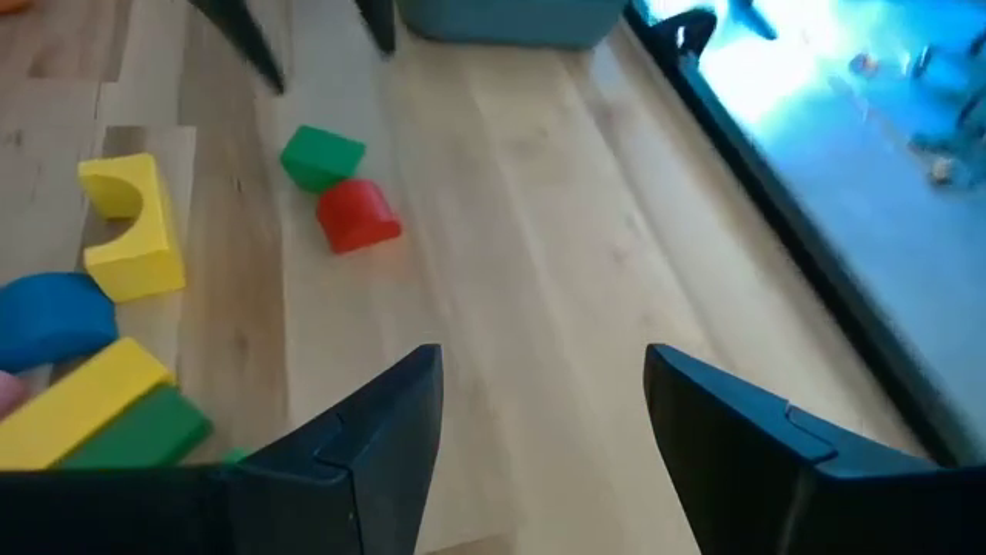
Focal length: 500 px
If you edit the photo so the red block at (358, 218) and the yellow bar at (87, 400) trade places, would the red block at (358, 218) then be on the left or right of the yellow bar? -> left
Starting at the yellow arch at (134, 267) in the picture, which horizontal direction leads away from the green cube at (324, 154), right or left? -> left
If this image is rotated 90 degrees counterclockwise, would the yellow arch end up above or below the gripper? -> below
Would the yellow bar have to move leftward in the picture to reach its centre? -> no
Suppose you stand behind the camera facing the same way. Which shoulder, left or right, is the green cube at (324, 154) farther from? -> right
